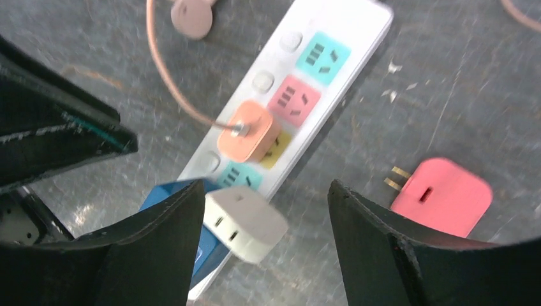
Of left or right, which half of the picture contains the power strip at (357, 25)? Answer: Right.
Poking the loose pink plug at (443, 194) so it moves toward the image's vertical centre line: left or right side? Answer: Right.
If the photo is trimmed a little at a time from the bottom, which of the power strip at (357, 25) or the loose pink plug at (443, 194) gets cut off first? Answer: The loose pink plug.
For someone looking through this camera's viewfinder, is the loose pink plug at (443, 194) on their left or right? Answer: Right.
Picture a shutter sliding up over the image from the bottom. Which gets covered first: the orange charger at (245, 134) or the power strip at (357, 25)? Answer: The orange charger.
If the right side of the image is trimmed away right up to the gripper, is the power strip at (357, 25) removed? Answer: Yes.
